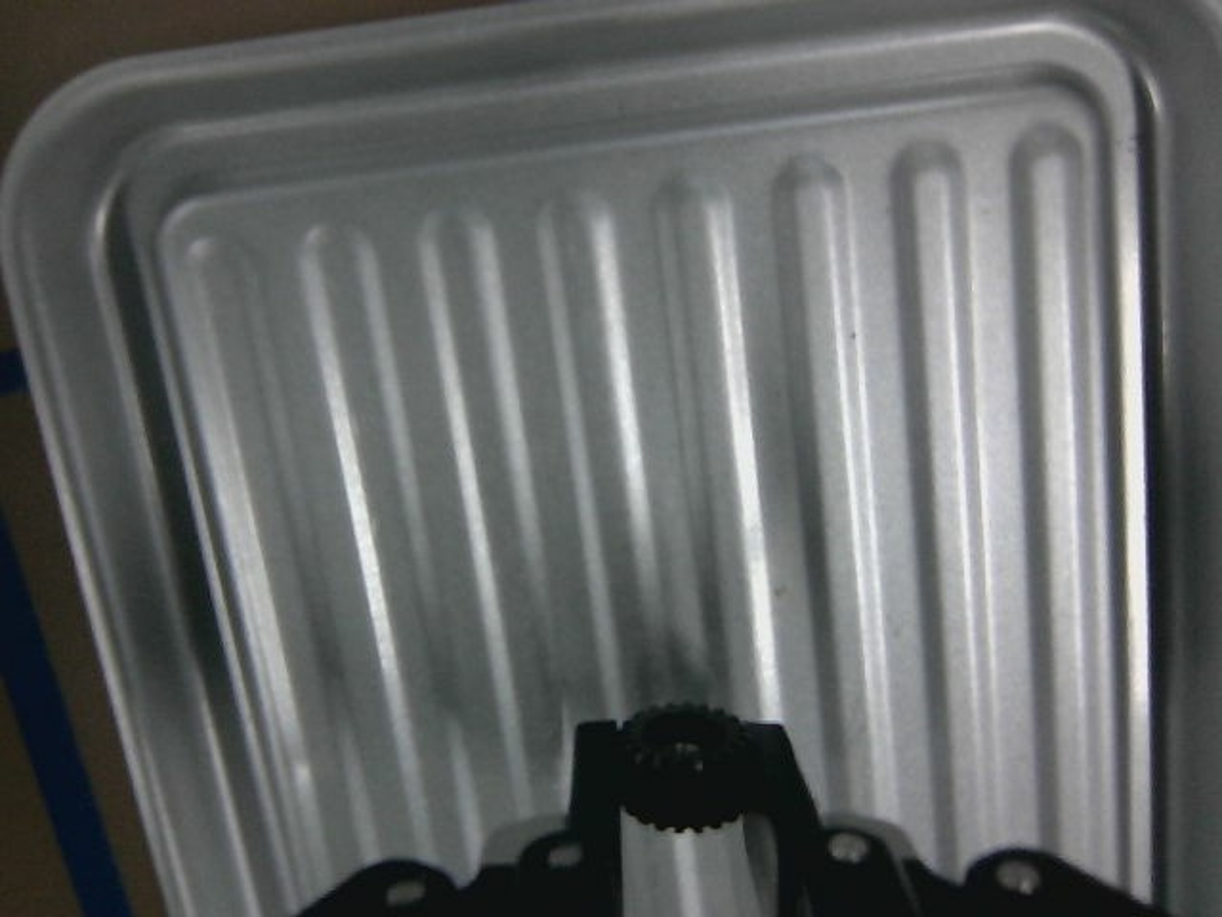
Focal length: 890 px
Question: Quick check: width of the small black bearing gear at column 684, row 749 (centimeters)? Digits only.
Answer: 1.9

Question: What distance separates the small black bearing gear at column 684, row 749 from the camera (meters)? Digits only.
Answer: 0.145

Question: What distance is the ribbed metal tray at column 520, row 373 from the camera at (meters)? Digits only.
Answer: 0.156

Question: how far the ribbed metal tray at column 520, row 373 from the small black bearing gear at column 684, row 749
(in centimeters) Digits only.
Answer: 6.9

